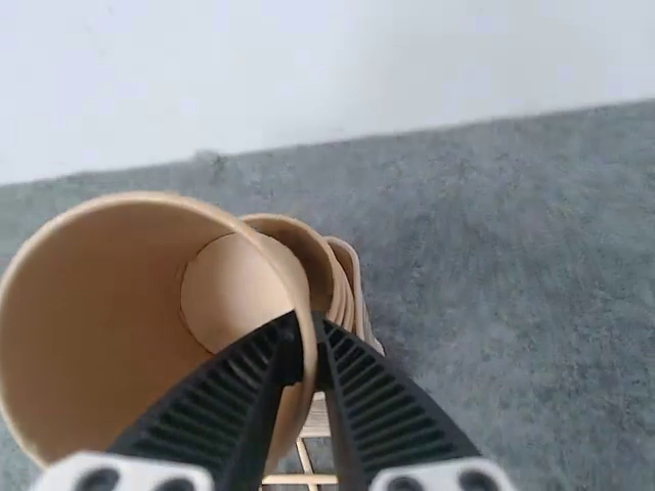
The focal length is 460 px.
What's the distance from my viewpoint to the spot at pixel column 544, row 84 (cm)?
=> The camera is 43.6 cm from the spot at pixel column 544, row 84.
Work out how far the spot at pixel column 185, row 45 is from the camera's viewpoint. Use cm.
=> 39.0 cm.
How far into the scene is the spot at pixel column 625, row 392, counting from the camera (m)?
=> The camera is 0.309 m from the spot at pixel column 625, row 392.
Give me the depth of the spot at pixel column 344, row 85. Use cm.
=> It's roughly 43.5 cm from the lens.
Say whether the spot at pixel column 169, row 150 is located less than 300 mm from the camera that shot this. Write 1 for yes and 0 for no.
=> 0
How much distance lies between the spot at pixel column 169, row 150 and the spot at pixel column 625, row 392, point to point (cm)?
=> Just about 47.0 cm.
